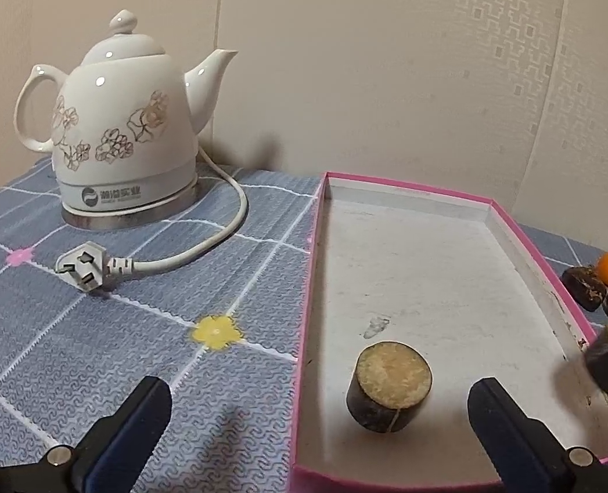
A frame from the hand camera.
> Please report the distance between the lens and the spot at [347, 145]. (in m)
0.402 metres
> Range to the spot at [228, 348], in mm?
183 millimetres
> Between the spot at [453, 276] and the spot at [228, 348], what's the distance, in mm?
178 millimetres
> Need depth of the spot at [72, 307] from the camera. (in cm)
19.6 centimetres
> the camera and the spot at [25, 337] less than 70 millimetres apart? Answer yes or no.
no
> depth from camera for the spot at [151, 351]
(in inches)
6.9 inches
